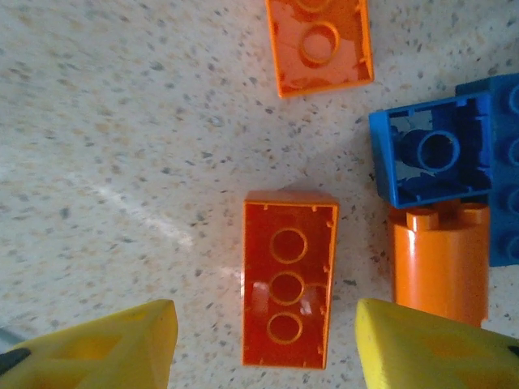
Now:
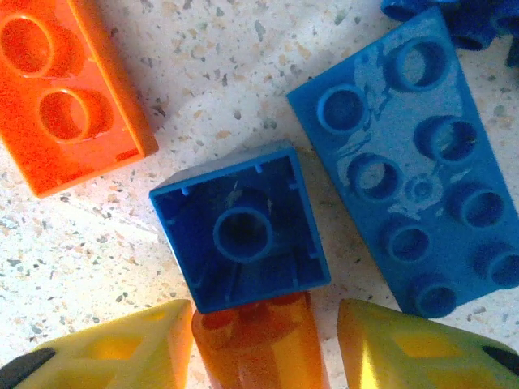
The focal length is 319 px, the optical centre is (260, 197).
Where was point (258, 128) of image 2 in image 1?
[432, 87]
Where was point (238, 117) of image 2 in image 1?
[420, 77]
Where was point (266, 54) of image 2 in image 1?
[453, 36]
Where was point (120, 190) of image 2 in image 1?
[315, 113]
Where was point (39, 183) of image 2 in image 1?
[283, 86]
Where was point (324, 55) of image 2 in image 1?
[493, 45]
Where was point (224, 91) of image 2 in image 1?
[416, 56]
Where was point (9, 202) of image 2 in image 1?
[223, 104]
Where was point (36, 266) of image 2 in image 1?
[222, 161]
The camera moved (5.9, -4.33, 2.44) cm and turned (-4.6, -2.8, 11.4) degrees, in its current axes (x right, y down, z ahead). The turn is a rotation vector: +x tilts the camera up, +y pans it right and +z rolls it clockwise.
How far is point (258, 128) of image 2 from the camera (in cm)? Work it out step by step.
In image 1: (432, 87)
Lens distortion: small
Without the rotation = (432, 87) rotated by (4.6, 2.8, -11.4) degrees = (430, 18)
Shift in x = 430 - 258 = 172 px
Pixels from centre = 430 - 260 = 170 px
Depth = (focal length * move right - pixels from centre * move ahead) / shift = (319 * 5.9 - 170 * 2.44) / 172 = (1882.1 - 414.8) / 172 = 1467.3 / 172 = 8.5 cm
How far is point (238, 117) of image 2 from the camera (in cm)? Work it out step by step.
In image 1: (420, 77)
Lens distortion: small
Without the rotation = (420, 77) rotated by (4.6, 2.8, -11.4) degrees = (415, 10)
Shift in x = 415 - 238 = 177 px
Pixels from centre = 415 - 260 = 155 px
Depth = (focal length * move right - pixels from centre * move ahead) / shift = (319 * 5.9 - 155 * 2.44) / 177 = (1882.1 - 378.2) / 177 = 1503.9 / 177 = 8.5 cm
